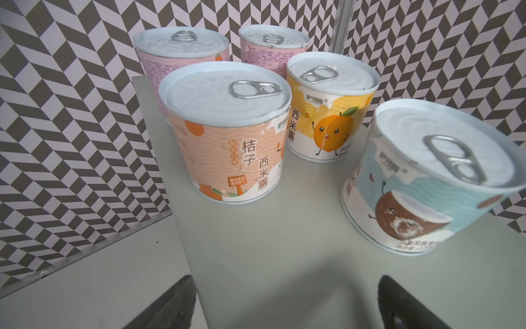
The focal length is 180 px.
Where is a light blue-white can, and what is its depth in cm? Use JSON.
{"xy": [441, 166], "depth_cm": 8.5}
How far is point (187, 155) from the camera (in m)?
0.109
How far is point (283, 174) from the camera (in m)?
0.156
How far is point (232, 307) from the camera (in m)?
0.093
